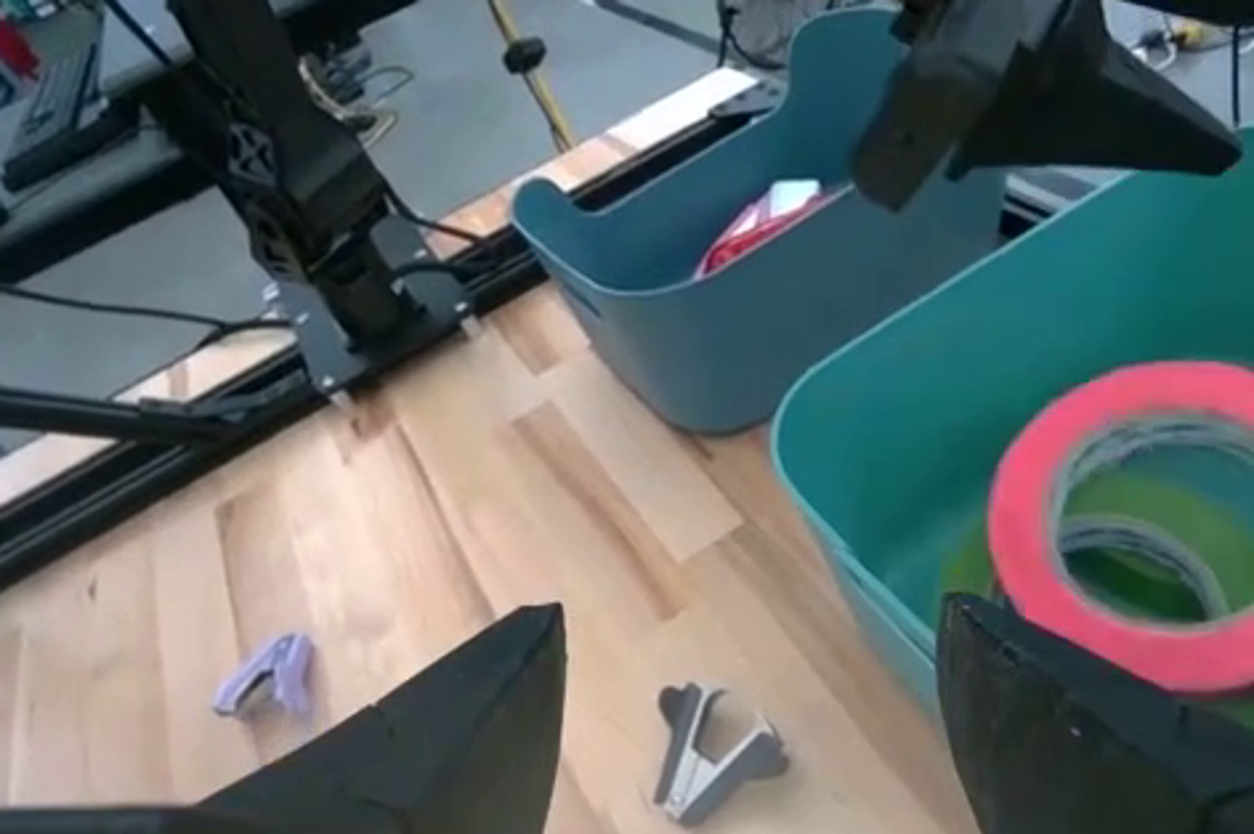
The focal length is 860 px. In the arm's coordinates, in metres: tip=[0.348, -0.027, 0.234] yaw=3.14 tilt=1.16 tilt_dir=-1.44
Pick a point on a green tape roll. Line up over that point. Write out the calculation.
Green tape roll: at (1111, 543)
Spot straight below the gripper: below the picture
Gap right in the picture ≈ 0.105 m
Gap up in the picture ≈ 0.156 m
Picture right, in the arm's axes = (cos(yaw), sin(yaw)) = (cos(3.14), sin(3.14)) = (-1.000, 0.002)
Picture up, in the arm's axes = (-sin(yaw), cos(yaw)) = (-0.002, -1.000)
Move = gap right × picture right + gap up × picture up = 0.105 × (-1.000, 0.002) + 0.156 × (-0.002, -1.000) = (-0.105, -0.156) m
Goal = tip + move = (0.348, -0.027) + (-0.105, -0.156) = (0.243, -0.183) m
Length of the move = √((-0.105)² + (-0.156)²) = 0.188 m
Lined up already (within 0.02 m)? 0.188 ≥ 0.02, so no
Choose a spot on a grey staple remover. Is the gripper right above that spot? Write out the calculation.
Grey staple remover: at (708, 750)
Spot straight below the gripper: below the picture
Gap right in the picture ≈ -0.071 m
Gap up in the picture ≈ 0.113 m
Picture right, in the arm's axes = (cos(yaw), sin(yaw)) = (cos(3.14), sin(3.14)) = (-1.000, 0.002)
Picture up, in the arm's axes = (-sin(yaw), cos(yaw)) = (-0.002, -1.000)
Move = gap right × picture right + gap up × picture up = -0.071 × (-1.000, 0.002) + 0.113 × (-0.002, -1.000) = (0.071, -0.113) m
Goal = tip + move = (0.348, -0.027) + (0.071, -0.113) = (0.419, -0.140) m
Length of the move = √(0.071² + (-0.113)²) = 0.133 m
Lined up (within 0.02 m)? 0.133 ≥ 0.02, so no
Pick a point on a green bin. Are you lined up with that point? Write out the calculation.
Green bin: at (901, 373)
Spot straight below the gripper: below the picture
Gap right in the picture ≈ 0.040 m
Gap up in the picture ≈ 0.217 m
Picture right, in the arm's axes = (cos(yaw), sin(yaw)) = (cos(3.14), sin(3.14)) = (-1.000, 0.002)
Picture up, in the arm's axes = (-sin(yaw), cos(yaw)) = (-0.002, -1.000)
Move = gap right × picture right + gap up × picture up = 0.040 × (-1.000, 0.002) + 0.217 × (-0.002, -1.000) = (-0.040, -0.217) m
Goal = tip + move = (0.348, -0.027) + (-0.040, -0.217) = (0.308, -0.244) m
Length of the move = √((-0.040)² + (-0.217)²) = 0.221 m
Lined up (within 0.02 m)? 0.221 ≥ 0.02, so no
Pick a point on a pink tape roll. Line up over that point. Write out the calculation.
Pink tape roll: at (1164, 413)
Spot straight below the gripper: below the picture
Gap right in the picture ≈ 0.128 m
Gap up in the picture ≈ 0.178 m
Picture right, in the arm's axes = (cos(yaw), sin(yaw)) = (cos(3.14), sin(3.14)) = (-1.000, 0.002)
Picture up, in the arm's axes = (-sin(yaw), cos(yaw)) = (-0.002, -1.000)
Move = gap right × picture right + gap up × picture up = 0.128 × (-1.000, 0.002) + 0.178 × (-0.002, -1.000) = (-0.128, -0.178) m
Goal = tip + move = (0.348, -0.027) + (-0.128, -0.178) = (0.220, -0.205) m
Length of the move = √((-0.128)² + (-0.178)²) = 0.219 m
Lined up already (within 0.02 m)? 0.219 ≥ 0.02, so no
